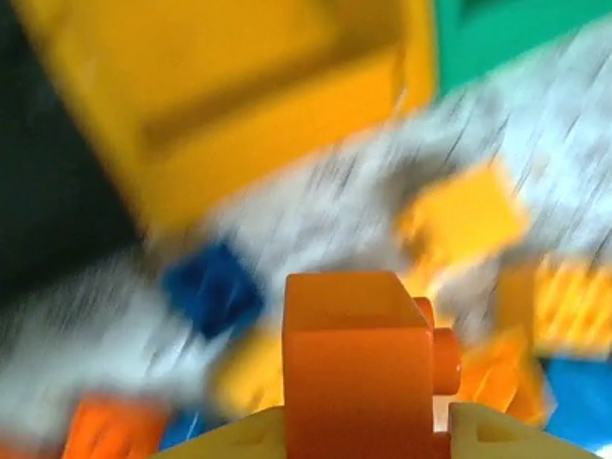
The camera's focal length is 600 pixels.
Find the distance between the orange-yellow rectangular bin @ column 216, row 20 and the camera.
0.257 metres
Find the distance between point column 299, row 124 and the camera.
0.215 metres
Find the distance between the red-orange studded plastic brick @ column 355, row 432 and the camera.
0.075 metres
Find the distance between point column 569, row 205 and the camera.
0.264 metres
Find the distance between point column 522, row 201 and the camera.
0.262 metres
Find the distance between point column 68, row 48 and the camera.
0.169 metres
